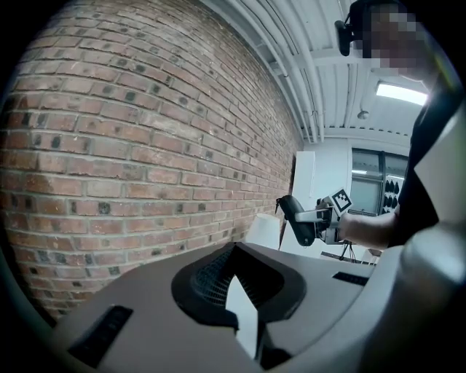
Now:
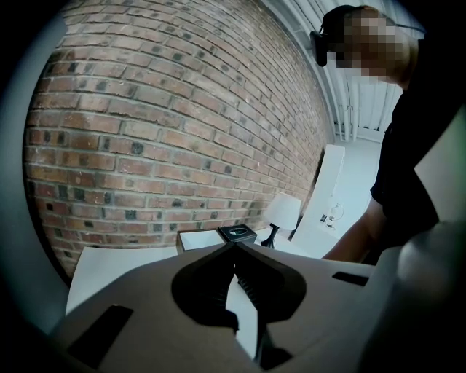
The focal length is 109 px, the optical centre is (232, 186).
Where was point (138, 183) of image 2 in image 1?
[114, 241]
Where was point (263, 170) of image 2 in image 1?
[238, 196]
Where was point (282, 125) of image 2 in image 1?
[251, 147]
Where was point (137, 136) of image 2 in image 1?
[101, 196]
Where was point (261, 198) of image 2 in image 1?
[241, 222]
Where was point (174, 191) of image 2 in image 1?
[150, 241]
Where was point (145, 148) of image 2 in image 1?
[112, 206]
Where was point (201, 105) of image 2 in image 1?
[162, 148]
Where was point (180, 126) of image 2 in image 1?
[143, 176]
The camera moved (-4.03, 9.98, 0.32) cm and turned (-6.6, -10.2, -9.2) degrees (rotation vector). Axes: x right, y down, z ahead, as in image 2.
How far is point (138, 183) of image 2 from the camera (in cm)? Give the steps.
In image 1: (114, 241)
Lens distortion: too large to triangulate
Depth by eye ≈ 31.0 cm
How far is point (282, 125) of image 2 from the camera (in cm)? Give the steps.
In image 1: (251, 147)
Lens distortion: too large to triangulate
Depth by eye ≈ 64.6 cm
